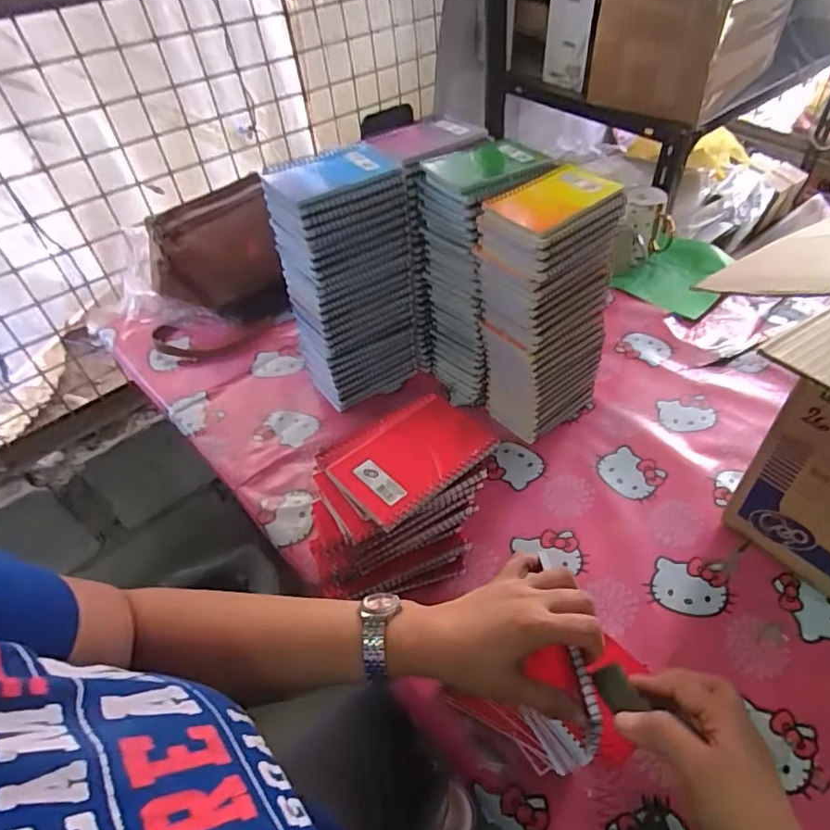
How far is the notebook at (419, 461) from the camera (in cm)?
49.5
